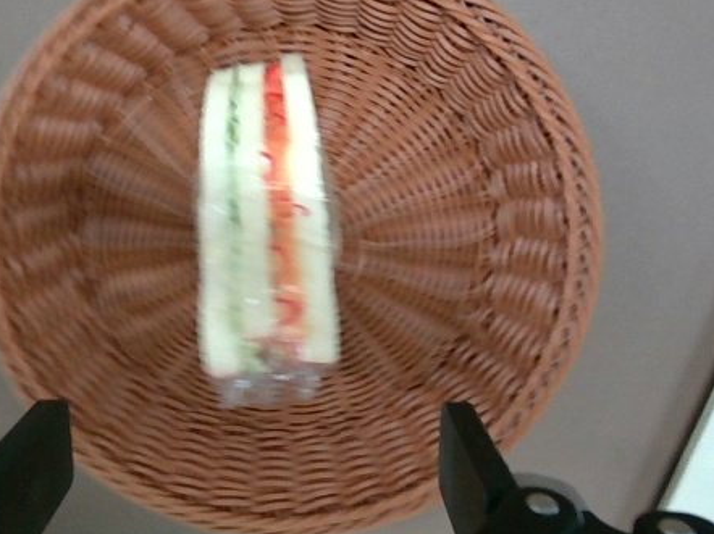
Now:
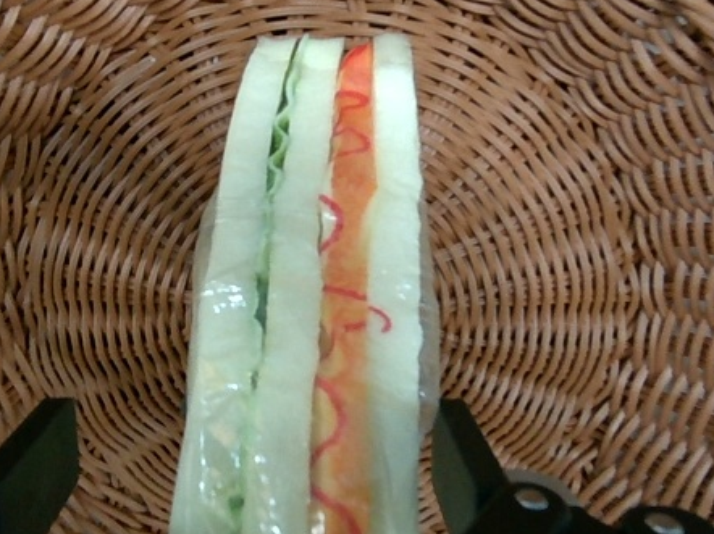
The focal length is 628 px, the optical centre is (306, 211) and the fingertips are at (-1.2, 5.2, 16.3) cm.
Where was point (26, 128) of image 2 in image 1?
[75, 154]
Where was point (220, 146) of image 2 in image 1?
[197, 139]
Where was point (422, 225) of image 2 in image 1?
[322, 159]
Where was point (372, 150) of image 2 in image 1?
[287, 123]
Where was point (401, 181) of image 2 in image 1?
[306, 136]
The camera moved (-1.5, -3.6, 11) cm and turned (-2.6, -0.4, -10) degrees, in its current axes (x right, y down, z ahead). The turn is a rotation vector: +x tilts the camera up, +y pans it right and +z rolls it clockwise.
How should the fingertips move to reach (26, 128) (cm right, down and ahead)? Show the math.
In image 1: (75, 154)
Lens distortion: small
Without the rotation = (75, 154) rotated by (2.6, 0.4, 10) degrees = (94, 86)
Disparity in x = 94 − 26 = 68 px
Pixels from centre = 94 − 306 = -212 px
Depth = (focal length × move right − pixels from centre × move ahead) ÷ disparity = (628 × (-1.5) − (-212) × 11) ÷ 68 = (-942 − (-2332)) ÷ 68 = 1390 ÷ 68 = 20.4 cm
Right of the camera = (x − centre x) × depth ÷ focal length = (26 − 306) × 20.4 ÷ 628 = -9.1 cm
Down from the camera = (y − centre y) × depth ÷ focal length = (128 − 211) × 20.4 ÷ 628 = -2.7 cm
Offset = (right, down, depth) − fingertips = (-9.1, -2.7, 20.4) − (-1.2, 5.2, 16.3) = (-7.9, -7.9, 4.1) cm
Between the fingers? no
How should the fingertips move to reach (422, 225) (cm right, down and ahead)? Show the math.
In image 1: (322, 159)
Lens distortion: small
Without the rotation = (322, 159) rotated by (2.6, 0.4, 10) degrees = (338, 134)
Disparity in y = 134 − 225 = -91 px
Pixels from centre = 134 − 211 = -77 px
Depth = (focal length × move down − pixels from centre × move ahead) ÷ disparity = (628 × (-3.6) − (-77) × 11) ÷ (-91) = (-2260.8 − (-847)) ÷ (-91) = -1413.8 ÷ (-91) = 15.5 cm
Right of the camera = (x − centre x) × depth ÷ focal length = (422 − 306) × 15.5 ÷ 628 = 2.9 cm
Down from the camera = (y − centre y) × depth ÷ focal length = (225 − 211) × 15.5 ÷ 628 = 0.3 cm
Offset = (right, down, depth) − fingertips = (2.9, 0.3, 15.5) − (-1.2, 5.2, 16.3) = (4.1, -4.9, -0.8) cm
Between the fingers? no
